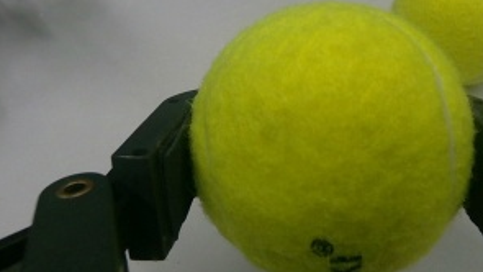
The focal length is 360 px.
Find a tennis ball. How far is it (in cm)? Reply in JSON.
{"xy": [333, 126], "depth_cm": 6.2}
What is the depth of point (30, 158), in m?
0.168
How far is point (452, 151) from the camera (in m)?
0.068
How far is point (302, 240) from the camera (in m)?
0.066
